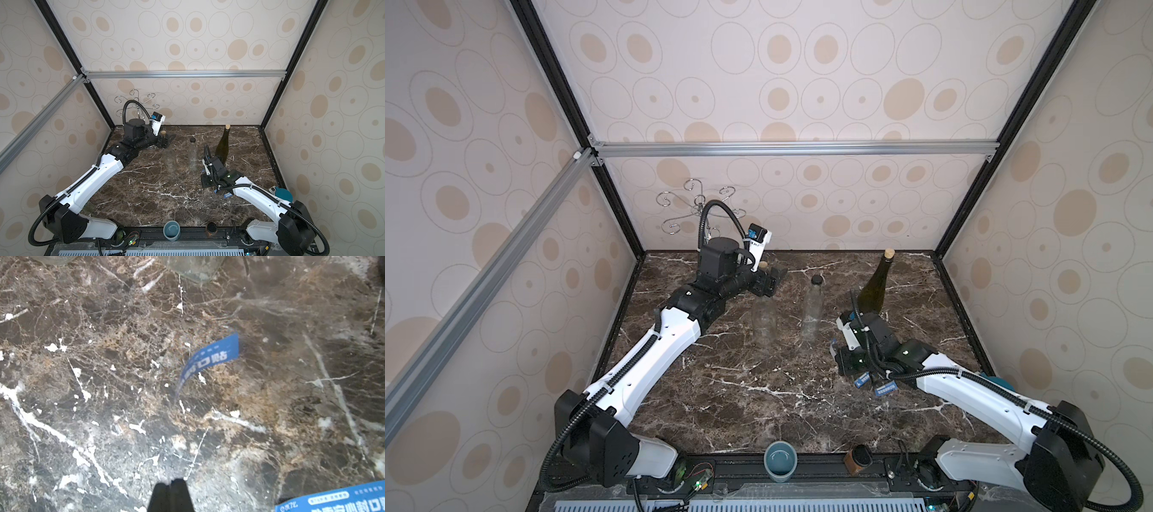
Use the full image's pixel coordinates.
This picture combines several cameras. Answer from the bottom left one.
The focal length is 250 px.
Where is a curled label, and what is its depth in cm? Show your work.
Location: (207, 359)
Endpoints: (179, 378), (238, 341)
Apparent span = sqrt((238 - 179)^2 + (378 - 341)^2) = 70 px
True span ≈ 5.5 cm
Depth = focal length * true span / apparent span = 250 * 5.5 / 70 = 19.6 cm
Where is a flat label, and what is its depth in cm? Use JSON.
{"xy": [340, 506], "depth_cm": 17.0}
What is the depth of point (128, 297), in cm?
22.6
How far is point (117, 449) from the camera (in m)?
0.214
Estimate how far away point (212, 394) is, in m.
0.198
